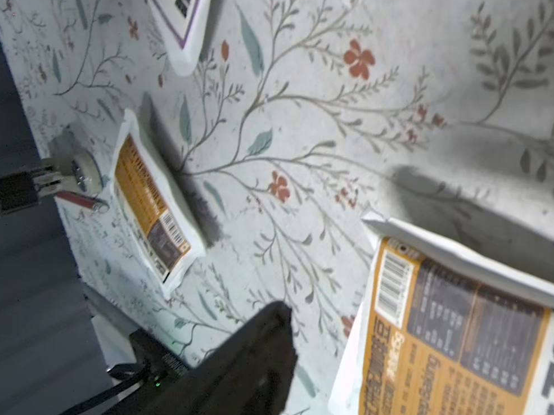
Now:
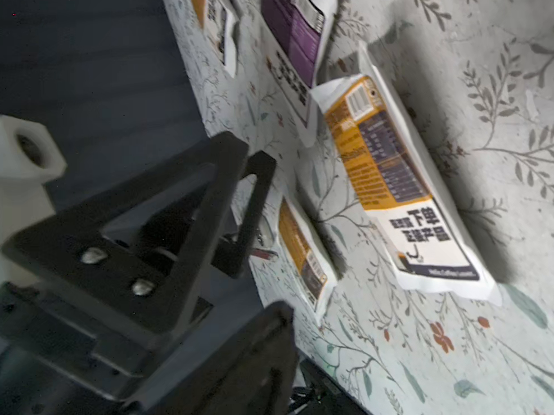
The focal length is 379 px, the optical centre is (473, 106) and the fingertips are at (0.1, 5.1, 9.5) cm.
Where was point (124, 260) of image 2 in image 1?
out of view
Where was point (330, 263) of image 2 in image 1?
[196, 228]
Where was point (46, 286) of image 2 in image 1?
out of view
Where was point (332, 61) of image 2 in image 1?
out of view
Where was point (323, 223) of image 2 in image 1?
[191, 177]
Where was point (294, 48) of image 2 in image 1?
out of view
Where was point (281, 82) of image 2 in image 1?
out of view
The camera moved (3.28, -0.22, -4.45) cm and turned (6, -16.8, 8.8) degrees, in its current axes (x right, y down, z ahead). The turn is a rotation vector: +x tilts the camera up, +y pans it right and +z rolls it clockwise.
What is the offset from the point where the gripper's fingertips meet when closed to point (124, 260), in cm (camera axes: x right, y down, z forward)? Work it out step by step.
Same point in image 1: out of view, so can't triangulate
Depth ≈ 15.8 cm
Right of the camera ≈ -14.5 cm
Down from the camera ≈ 6.0 cm
From the fingertips = (right, down, depth) − fingertips = (-14.5, 6.0, 15.8) − (0.1, 5.1, 9.5) = (-14.6, 0.9, 6.3) cm
Between the fingers? no
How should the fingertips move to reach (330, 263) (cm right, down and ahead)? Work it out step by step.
Same point in image 1: (196, 228)
Lens distortion: small
With the camera's turn undone = (196, 228) rotated by (-6, 16.8, -8.8) degrees = (353, 282)
Shift in x = 353 − 330 = 23 px
Pixels from centre = 353 − 473 = -120 px
Depth = (focal length × move right − pixels from centre × move ahead) / shift = (379 × 3.28 − (-120) × (-4.45)) / 23 = (1243.12 − 534) / 23 = 709.12 / 23 = 30.8 cm
Right of the camera ≈ -11.5 cm
Down from the camera ≈ 11.9 cm
From the fingertips = (right, down, depth) − fingertips = (-11.5, 11.9, 30.8) − (0.1, 5.1, 9.5) = (-11.6, 6.8, 21.3) cm
Between the fingers? no
